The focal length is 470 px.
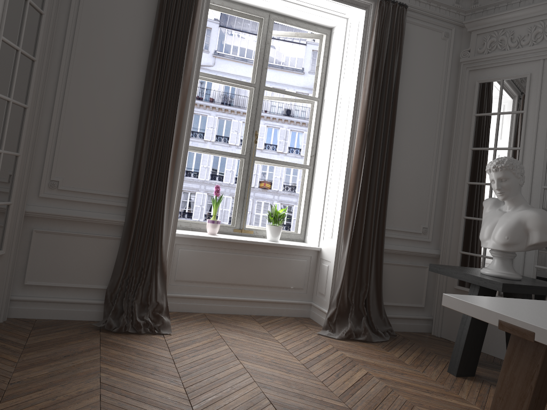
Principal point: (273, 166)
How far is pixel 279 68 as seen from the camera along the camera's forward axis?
7924mm

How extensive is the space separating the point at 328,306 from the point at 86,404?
2.49 metres

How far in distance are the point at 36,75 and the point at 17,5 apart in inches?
21.1

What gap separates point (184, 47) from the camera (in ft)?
12.6

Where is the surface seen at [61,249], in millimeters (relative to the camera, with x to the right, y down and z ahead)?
(-1594, 624, 3554)

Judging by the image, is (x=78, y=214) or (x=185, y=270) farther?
(x=185, y=270)

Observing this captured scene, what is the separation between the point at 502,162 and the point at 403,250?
1373 millimetres

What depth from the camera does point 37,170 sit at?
351 cm

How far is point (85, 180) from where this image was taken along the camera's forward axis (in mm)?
3628

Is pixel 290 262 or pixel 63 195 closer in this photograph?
pixel 63 195

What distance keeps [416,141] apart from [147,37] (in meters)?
2.72

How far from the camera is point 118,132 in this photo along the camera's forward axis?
3.72 meters

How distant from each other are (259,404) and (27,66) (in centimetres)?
260

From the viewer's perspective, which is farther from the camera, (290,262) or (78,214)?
(290,262)

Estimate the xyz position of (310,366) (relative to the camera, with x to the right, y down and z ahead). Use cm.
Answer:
(25, 137, 324)

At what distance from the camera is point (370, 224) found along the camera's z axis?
169 inches

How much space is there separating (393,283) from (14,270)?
10.7ft

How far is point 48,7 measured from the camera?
337 centimetres

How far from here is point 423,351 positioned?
13.1 feet

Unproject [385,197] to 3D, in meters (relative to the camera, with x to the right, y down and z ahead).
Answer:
(1.05, 0.28, 4.40)

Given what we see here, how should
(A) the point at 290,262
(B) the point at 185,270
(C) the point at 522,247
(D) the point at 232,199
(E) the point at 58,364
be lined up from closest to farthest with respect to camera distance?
(E) the point at 58,364 → (C) the point at 522,247 → (B) the point at 185,270 → (A) the point at 290,262 → (D) the point at 232,199

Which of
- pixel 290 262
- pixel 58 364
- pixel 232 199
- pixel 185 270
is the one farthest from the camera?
pixel 232 199

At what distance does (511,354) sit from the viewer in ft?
6.69
